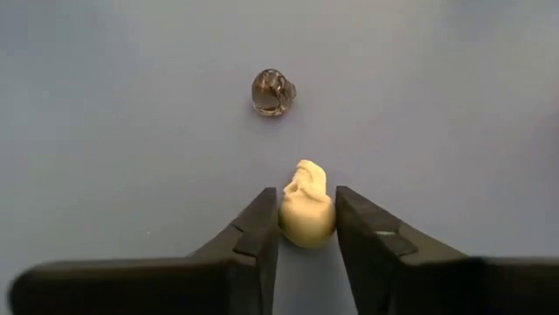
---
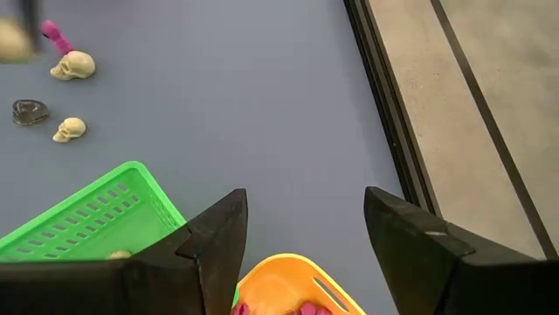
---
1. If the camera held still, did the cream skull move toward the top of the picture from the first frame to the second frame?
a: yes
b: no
a
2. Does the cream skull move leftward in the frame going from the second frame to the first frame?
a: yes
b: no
b
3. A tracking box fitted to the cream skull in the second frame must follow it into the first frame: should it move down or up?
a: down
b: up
a
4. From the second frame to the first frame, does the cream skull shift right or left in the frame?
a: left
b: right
b
